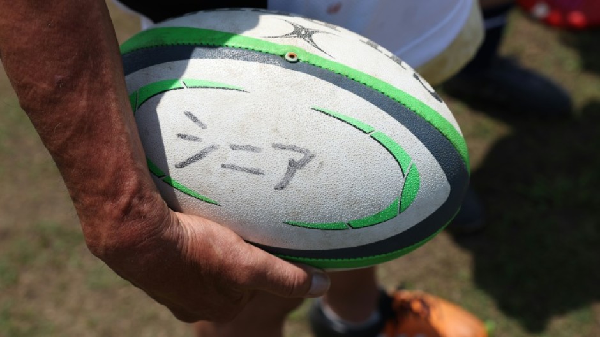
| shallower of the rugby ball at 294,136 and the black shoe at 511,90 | The rugby ball |
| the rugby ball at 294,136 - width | 18.5 cm |
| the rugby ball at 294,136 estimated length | 28.9 cm |
